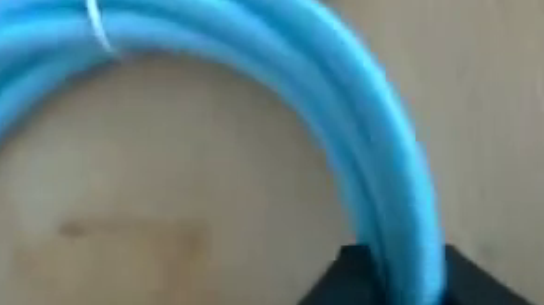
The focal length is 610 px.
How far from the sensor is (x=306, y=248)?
0.384 feet

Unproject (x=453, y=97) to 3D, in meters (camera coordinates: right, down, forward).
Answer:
(0.037, -0.011, 0.119)

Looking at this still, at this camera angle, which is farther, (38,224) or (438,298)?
(38,224)

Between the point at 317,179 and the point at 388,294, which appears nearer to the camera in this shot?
the point at 388,294

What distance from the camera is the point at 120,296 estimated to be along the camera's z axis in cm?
12.5

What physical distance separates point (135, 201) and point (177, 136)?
1.6 cm

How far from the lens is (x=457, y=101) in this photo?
0.119m

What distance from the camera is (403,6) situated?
125mm

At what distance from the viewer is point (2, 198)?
0.133 m

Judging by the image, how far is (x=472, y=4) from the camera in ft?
0.399

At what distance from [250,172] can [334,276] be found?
0.037 m

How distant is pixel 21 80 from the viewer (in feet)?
0.406

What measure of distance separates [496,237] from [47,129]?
94 mm

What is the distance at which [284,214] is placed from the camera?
0.119 meters

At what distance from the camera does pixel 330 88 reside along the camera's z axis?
0.097 metres

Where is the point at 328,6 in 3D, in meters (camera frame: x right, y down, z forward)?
(0.012, -0.031, 0.129)

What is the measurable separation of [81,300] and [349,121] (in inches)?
2.68

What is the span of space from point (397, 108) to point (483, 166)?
0.114ft

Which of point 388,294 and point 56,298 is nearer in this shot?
point 388,294

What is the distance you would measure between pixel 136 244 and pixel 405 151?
0.062 metres

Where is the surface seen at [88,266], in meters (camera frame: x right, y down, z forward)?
(-0.036, 0.023, 0.127)
